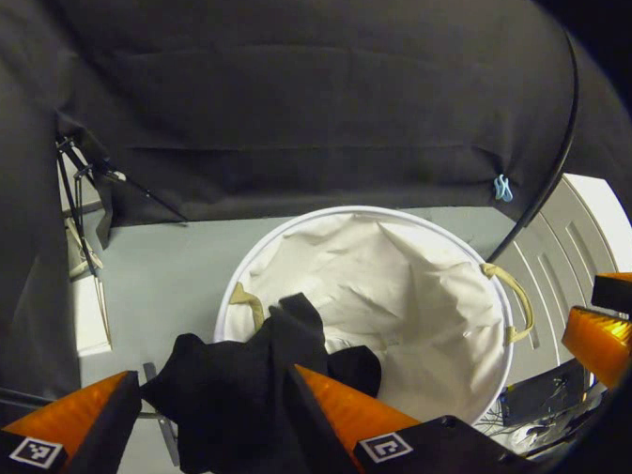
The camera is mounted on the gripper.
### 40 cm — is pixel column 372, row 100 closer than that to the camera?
no

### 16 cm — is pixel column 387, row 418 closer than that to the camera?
yes

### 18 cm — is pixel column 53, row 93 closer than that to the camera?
no

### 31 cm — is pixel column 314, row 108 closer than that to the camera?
no

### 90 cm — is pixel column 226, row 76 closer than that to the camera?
yes

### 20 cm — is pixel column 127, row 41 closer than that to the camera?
no

